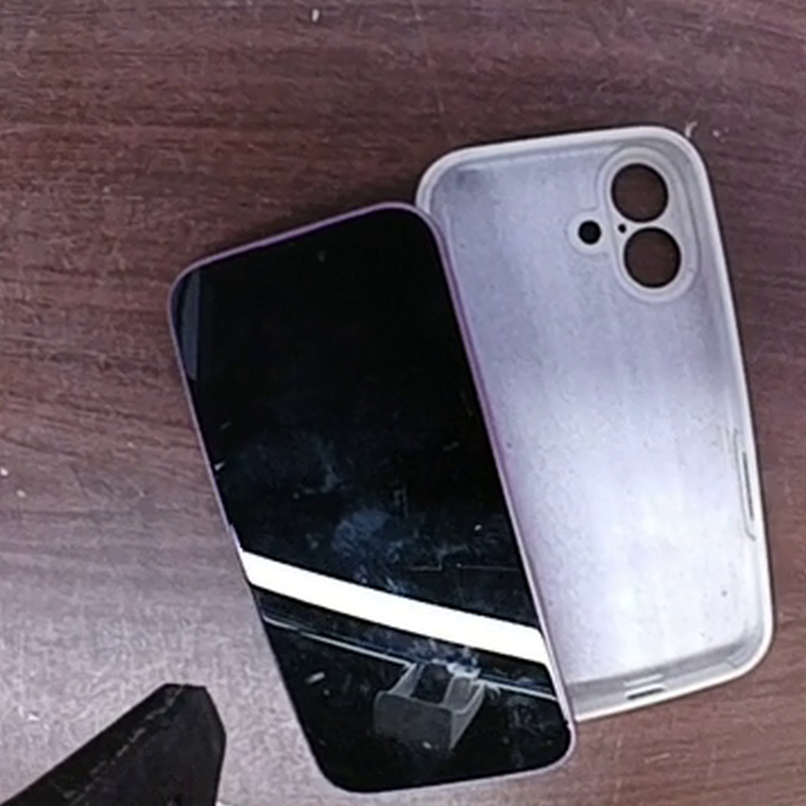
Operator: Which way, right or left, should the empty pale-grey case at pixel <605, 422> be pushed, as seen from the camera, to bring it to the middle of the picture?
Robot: left
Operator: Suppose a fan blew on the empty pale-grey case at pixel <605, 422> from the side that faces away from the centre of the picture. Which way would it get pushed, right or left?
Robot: left
